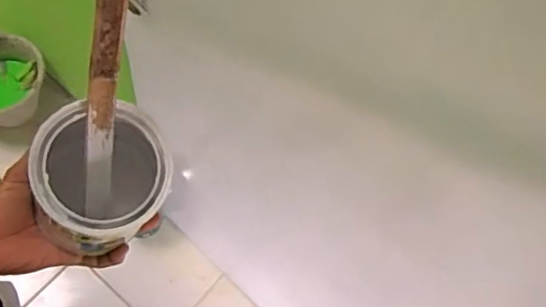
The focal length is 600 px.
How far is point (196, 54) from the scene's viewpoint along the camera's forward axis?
0.815m

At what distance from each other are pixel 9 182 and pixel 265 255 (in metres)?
0.901

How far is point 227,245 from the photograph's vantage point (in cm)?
145.3

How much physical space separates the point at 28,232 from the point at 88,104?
0.147m

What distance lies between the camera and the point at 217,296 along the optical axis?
4.942 feet

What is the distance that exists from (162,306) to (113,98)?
3.718ft

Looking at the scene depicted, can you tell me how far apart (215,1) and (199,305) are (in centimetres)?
94.9

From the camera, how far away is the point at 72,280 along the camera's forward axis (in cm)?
146.6

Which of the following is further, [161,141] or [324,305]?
[324,305]

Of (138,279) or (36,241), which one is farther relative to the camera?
(138,279)

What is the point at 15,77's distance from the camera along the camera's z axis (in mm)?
1656

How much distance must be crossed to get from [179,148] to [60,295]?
0.477 metres

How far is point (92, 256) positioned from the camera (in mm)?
532

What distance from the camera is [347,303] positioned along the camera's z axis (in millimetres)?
1235

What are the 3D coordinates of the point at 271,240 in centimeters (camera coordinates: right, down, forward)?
(-0.4, 18.8, 131.6)

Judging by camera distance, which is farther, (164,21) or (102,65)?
(164,21)

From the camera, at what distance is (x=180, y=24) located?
2.594 feet

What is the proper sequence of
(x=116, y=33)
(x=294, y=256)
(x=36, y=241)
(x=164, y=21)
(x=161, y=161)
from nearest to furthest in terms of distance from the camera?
(x=116, y=33) < (x=161, y=161) < (x=36, y=241) < (x=164, y=21) < (x=294, y=256)

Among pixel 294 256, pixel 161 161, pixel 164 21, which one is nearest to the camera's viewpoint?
pixel 161 161

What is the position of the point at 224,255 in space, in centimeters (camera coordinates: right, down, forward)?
(-12.2, 25.0, 148.2)

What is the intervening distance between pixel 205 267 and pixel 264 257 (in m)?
0.226

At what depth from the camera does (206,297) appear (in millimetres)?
1500

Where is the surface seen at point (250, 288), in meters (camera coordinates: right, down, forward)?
(-0.056, 0.327, 1.469)
